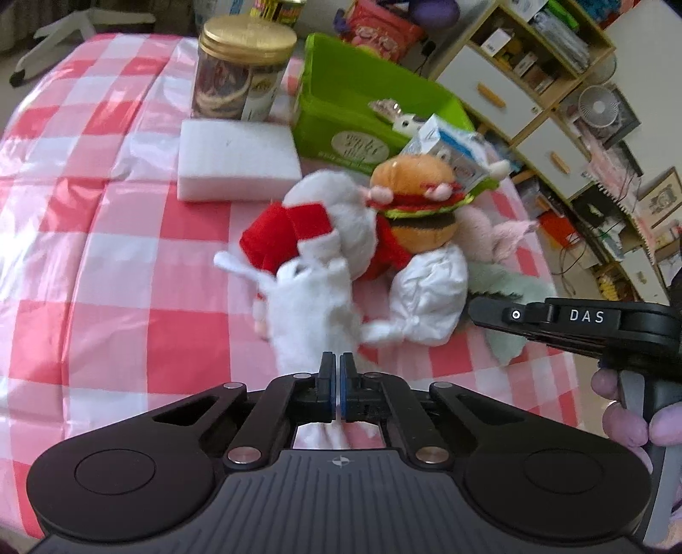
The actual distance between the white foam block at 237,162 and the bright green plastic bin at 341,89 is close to 26.0 centimeters.
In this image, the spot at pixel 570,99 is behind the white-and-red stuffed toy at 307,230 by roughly 67.4 centimeters.
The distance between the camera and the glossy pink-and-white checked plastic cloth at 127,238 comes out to 18.9 centimeters.
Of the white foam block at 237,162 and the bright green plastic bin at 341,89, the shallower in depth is the white foam block.
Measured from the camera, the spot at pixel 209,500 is 4.4 centimeters away.
